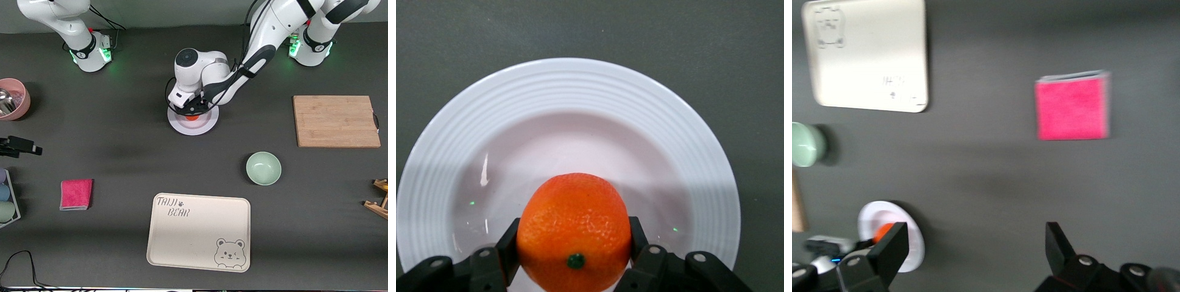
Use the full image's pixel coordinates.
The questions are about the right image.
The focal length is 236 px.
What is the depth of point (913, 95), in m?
0.560
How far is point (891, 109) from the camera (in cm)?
59.3
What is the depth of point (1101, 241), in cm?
48.1
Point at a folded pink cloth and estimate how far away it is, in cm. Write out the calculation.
Position in the image: (1072, 107)
Endpoints: (1071, 74), (1074, 139)
Apparent span = √((1074 − 1071)² + (139 − 74)²) = 65 px
Actual span ≈ 12.0 cm
Depth = focal length × actual span ÷ apparent span = 236 × 12.0 ÷ 65 = 43.6 cm
